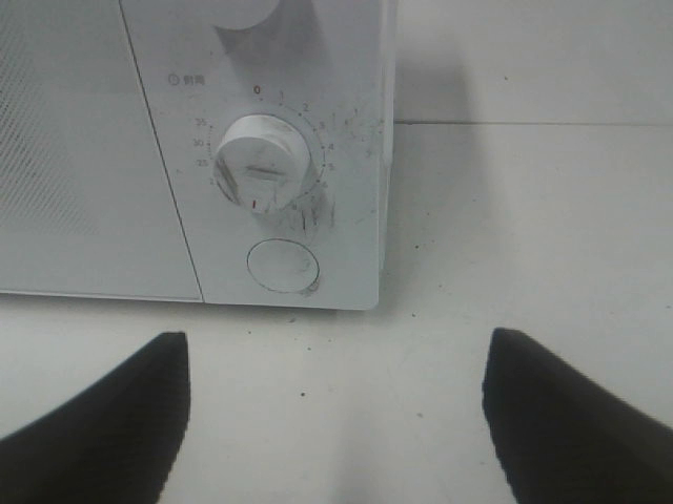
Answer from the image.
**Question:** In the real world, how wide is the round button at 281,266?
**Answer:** Around 3.5 centimetres across.

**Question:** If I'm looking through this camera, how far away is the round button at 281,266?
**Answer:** About 25.8 centimetres from the camera.

